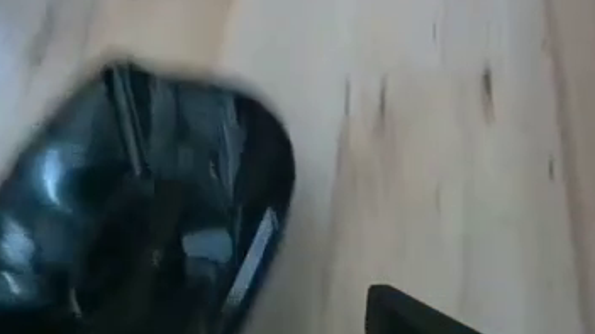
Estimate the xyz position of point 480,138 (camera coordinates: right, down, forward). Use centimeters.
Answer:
(4.5, -0.7, 14.2)

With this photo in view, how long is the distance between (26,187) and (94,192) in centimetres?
1.8

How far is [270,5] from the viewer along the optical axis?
0.191 m

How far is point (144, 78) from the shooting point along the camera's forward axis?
14.6 cm

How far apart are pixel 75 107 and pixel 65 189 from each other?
0.083ft

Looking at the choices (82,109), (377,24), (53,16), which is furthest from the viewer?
(53,16)

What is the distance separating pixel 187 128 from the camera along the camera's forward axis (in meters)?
0.137

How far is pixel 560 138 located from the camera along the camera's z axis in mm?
137

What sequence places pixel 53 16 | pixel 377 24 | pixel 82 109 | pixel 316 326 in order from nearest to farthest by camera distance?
1. pixel 316 326
2. pixel 82 109
3. pixel 377 24
4. pixel 53 16

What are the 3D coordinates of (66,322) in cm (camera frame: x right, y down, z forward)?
(-5.2, 3.5, 11.7)

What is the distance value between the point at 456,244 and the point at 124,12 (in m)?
0.152

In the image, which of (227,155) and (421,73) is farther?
(421,73)

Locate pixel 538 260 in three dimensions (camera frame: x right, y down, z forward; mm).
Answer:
(51, 20, 121)

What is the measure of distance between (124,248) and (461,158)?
0.279 feet

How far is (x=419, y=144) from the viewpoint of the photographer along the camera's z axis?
0.145 m

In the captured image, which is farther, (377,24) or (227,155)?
(377,24)

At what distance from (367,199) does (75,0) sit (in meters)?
0.158

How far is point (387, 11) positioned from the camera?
6.88 inches

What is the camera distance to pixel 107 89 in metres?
0.148

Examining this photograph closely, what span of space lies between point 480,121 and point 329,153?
0.126ft

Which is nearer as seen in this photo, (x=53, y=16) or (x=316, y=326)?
(x=316, y=326)

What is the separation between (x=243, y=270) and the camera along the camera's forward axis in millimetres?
117

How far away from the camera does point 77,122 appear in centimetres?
14.5
